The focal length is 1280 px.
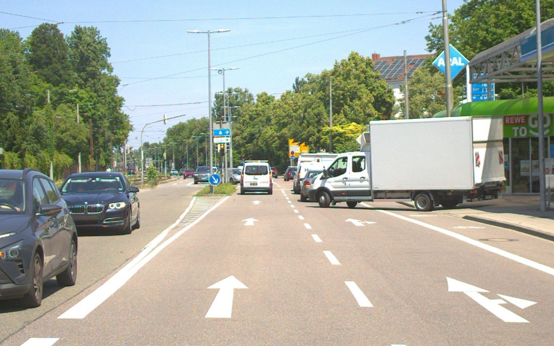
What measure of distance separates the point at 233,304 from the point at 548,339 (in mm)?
3868

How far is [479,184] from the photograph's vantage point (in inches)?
1778

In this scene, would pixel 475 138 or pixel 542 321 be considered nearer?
pixel 542 321

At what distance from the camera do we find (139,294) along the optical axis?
1484 centimetres

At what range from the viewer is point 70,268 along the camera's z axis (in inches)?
600

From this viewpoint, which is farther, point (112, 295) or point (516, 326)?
point (112, 295)

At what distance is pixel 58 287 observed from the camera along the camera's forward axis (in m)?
16.0

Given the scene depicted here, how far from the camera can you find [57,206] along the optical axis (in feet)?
46.8

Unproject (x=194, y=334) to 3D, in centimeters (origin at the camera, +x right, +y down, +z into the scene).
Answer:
(-74, 143, 1141)

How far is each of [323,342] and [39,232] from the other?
380cm

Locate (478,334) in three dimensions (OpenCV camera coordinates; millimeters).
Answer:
(1838, 1466, 11636)

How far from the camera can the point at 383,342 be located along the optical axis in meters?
10.9

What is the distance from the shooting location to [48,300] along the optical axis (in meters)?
13.5

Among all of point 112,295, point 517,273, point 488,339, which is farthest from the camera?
point 517,273

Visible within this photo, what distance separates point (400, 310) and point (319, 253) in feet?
27.2

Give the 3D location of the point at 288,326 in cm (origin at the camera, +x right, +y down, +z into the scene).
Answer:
(11, 144, 1203)

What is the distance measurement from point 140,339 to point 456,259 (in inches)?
420

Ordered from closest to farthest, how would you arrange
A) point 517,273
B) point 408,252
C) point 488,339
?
point 488,339 < point 517,273 < point 408,252

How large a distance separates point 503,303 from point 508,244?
35.4 ft

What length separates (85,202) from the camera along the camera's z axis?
92.7 ft

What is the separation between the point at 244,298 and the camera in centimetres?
1466

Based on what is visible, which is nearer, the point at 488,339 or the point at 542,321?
the point at 488,339

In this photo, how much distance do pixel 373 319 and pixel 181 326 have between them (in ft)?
6.42
